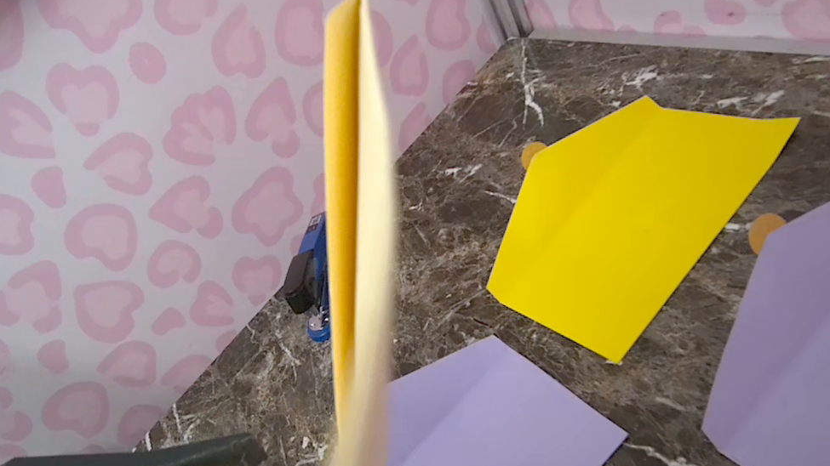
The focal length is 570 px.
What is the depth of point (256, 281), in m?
0.70
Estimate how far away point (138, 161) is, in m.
0.59
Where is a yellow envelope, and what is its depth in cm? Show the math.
Position in the image: (634, 190)
Edge pixels: (532, 318), (690, 111)
Apparent span = √((690 − 532)² + (318 − 111)²) = 260 px
True span ≈ 21.1 cm
Distance = focal length × true span / apparent span = 570 × 21.1 / 260 = 46.3 cm
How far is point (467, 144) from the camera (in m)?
0.62
